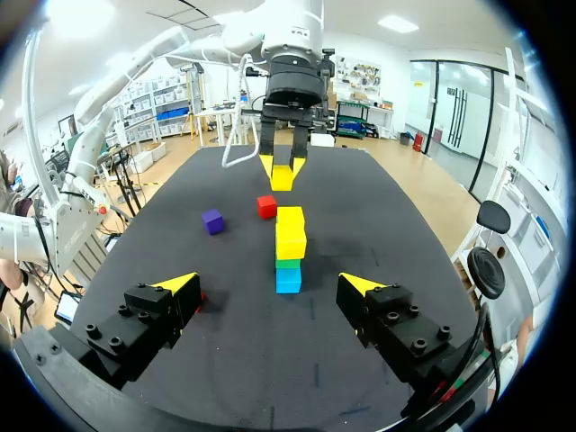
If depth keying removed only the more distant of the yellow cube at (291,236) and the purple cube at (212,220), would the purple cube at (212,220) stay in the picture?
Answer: no
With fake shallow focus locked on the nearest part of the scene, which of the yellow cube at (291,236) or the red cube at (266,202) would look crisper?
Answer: the yellow cube
